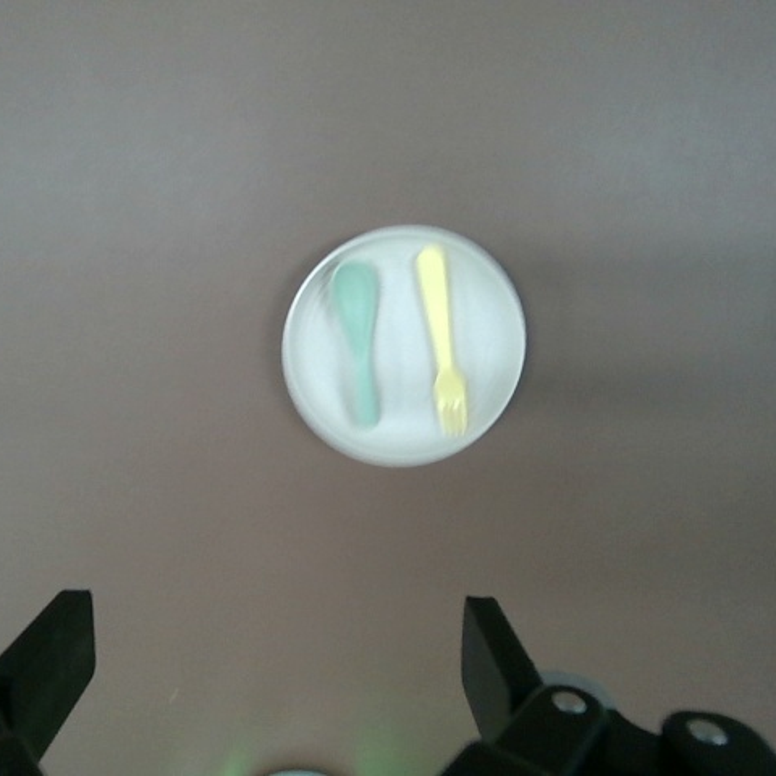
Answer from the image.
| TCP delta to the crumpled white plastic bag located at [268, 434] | not found |
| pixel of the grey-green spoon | [358, 340] |
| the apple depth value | not in the image |
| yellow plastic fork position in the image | [442, 332] |
